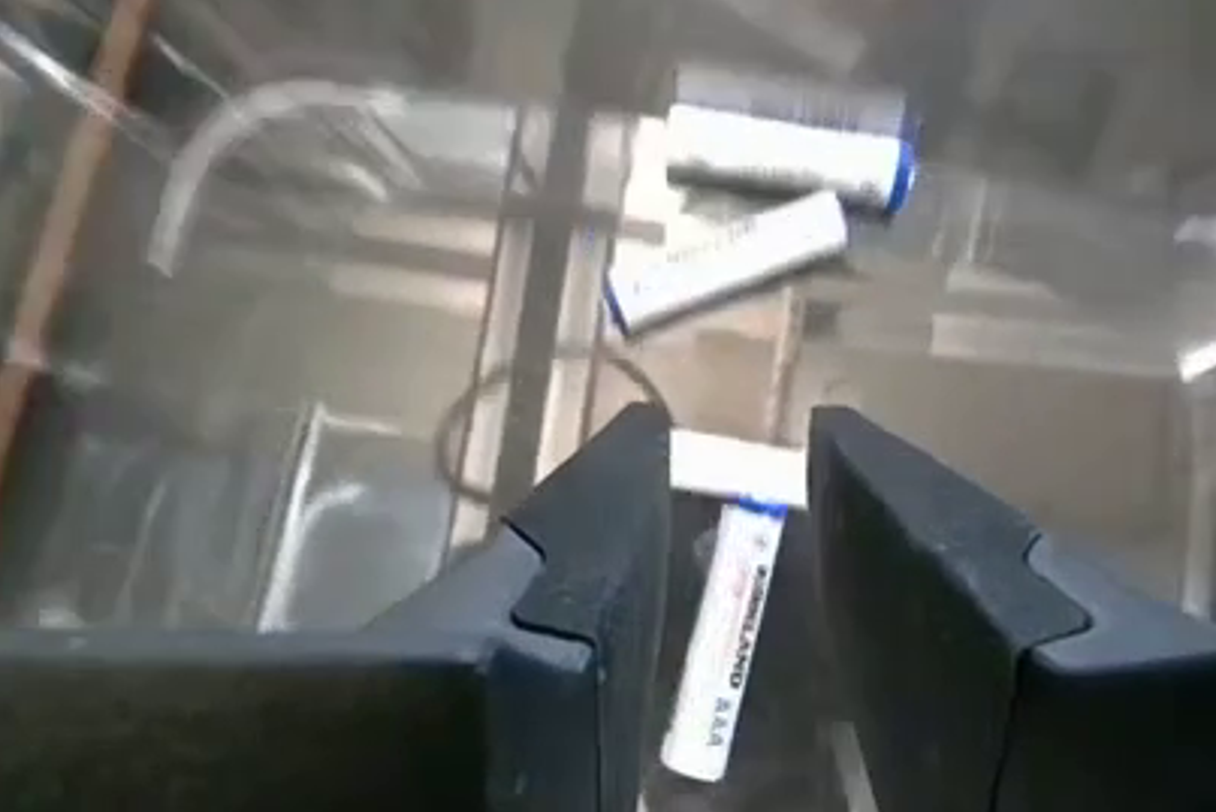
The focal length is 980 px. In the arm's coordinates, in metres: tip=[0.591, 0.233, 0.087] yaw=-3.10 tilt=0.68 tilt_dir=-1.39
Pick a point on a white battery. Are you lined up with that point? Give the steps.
White battery: at (713, 620)
Where the gripper would land if lowered vertically: (754, 509)
Offset right in the image ≈ -0.007 m
Offset up in the image ≈ -0.018 m
Image right, in the arm's axes = (cos(yaw), sin(yaw)) = (cos(-3.10), sin(-3.10)) = (-0.999, -0.042)
Image up, in the arm's axes = (-sin(yaw), cos(yaw)) = (0.042, -0.999)
Move = offset right × image right + offset up × image up = -0.007 × (-0.999, -0.042) + (-0.018) × (0.042, -0.999) = (0.006, 0.018) m
Target = tip + move = (0.591, 0.233) + (0.006, 0.018) = (0.597, 0.251) m
Distance to move = √(0.006² + 0.018²) = 0.019 m
Lined up (within 0.02 m)? 0.019 < 0.02, so yes
